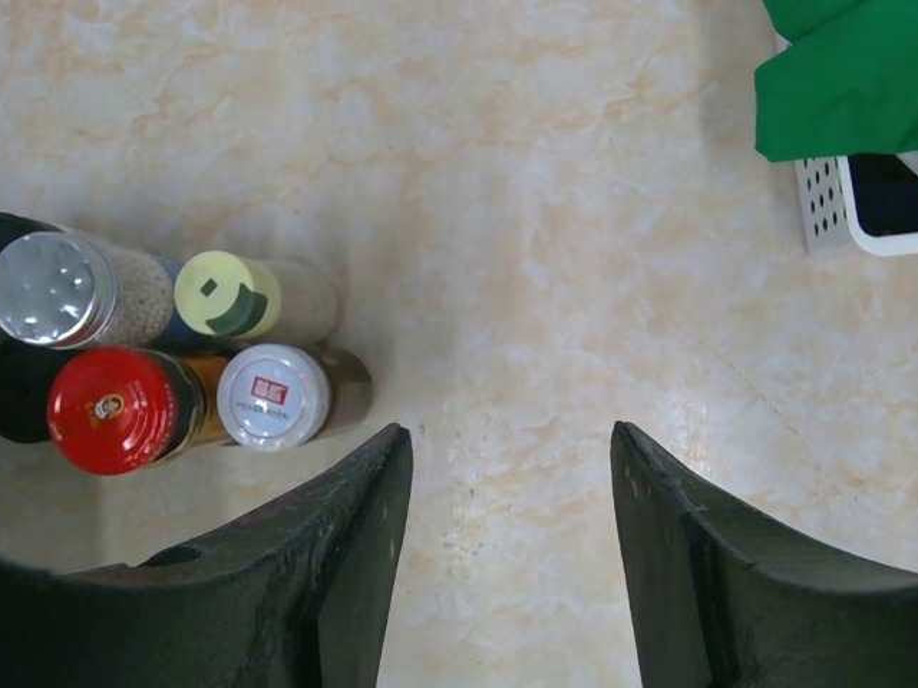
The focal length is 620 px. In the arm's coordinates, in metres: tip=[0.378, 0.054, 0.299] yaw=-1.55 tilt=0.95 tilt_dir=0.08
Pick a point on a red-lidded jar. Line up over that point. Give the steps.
Red-lidded jar: at (108, 409)
Where the gripper would land: (549, 411)
Error right in the picture: about -0.218 m
Error up in the picture: about 0.003 m
Picture right, in the arm's axes = (cos(yaw), sin(yaw)) = (cos(-1.55), sin(-1.55)) = (0.021, -1.000)
Picture up, in the arm's axes = (-sin(yaw), cos(yaw)) = (1.000, 0.021)
Move = error right * picture right + error up * picture up = -0.218 * (0.021, -1.000) + 0.003 * (1.000, 0.021) = (-0.002, 0.218) m
Target = tip + move = (0.378, 0.054) + (-0.002, 0.218) = (0.376, 0.272) m
Length of the move = sqrt((-0.002)^2 + 0.218^2) = 0.218 m
Lined up before the move (within 0.02 m)? 0.218 >= 0.02, so no
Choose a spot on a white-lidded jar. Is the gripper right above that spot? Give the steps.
White-lidded jar: at (268, 397)
Where the gripper would land: (549, 411)
Error right in the picture: about -0.154 m
Error up in the picture: about 0.008 m
Picture right, in the arm's axes = (cos(yaw), sin(yaw)) = (cos(-1.55), sin(-1.55)) = (0.021, -1.000)
Picture up, in the arm's axes = (-sin(yaw), cos(yaw)) = (1.000, 0.021)
Move = error right * picture right + error up * picture up = -0.154 * (0.021, -1.000) + 0.008 * (1.000, 0.021) = (0.005, 0.154) m
Target = tip + move = (0.378, 0.054) + (0.005, 0.154) = (0.383, 0.208) m
Length of the move = sqrt(0.005^2 + 0.154^2) = 0.154 m
Lined up (within 0.02 m)? 0.154 >= 0.02, so no
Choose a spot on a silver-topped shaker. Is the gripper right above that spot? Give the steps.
Silver-topped shaker: at (50, 287)
Where the gripper would land: (549, 411)
Error right in the picture: about -0.239 m
Error up in the picture: about 0.062 m
Picture right, in the arm's axes = (cos(yaw), sin(yaw)) = (cos(-1.55), sin(-1.55)) = (0.021, -1.000)
Picture up, in the arm's axes = (-sin(yaw), cos(yaw)) = (1.000, 0.021)
Move = error right * picture right + error up * picture up = -0.239 * (0.021, -1.000) + 0.062 * (1.000, 0.021) = (0.057, 0.240) m
Target = tip + move = (0.378, 0.054) + (0.057, 0.240) = (0.435, 0.294) m
Length of the move = sqrt(0.057^2 + 0.240^2) = 0.247 m
Lined up (within 0.02 m)? 0.247 >= 0.02, so no
